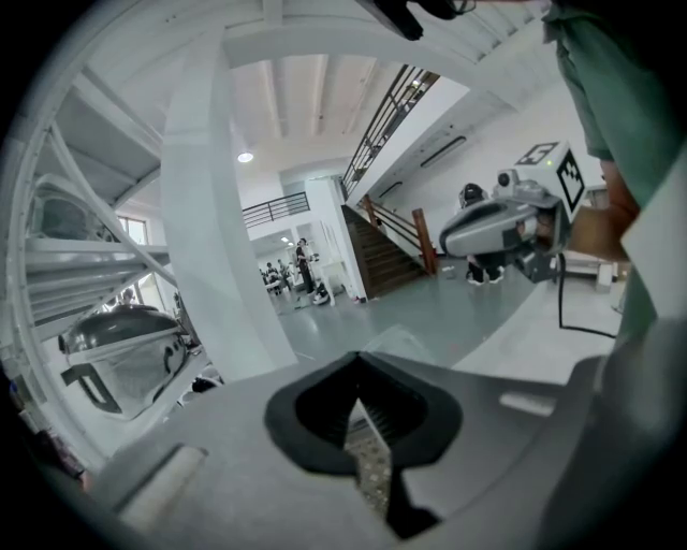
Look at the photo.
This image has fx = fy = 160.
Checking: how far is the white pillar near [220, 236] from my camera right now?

42.7 cm, roughly.

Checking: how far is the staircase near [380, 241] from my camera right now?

363.4 cm, roughly.

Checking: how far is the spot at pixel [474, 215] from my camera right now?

17.0 cm, roughly.

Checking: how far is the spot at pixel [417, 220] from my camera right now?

265.6 cm, roughly.

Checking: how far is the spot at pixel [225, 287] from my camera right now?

42.1 cm, roughly.

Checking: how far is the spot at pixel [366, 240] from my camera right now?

365.3 cm, roughly.

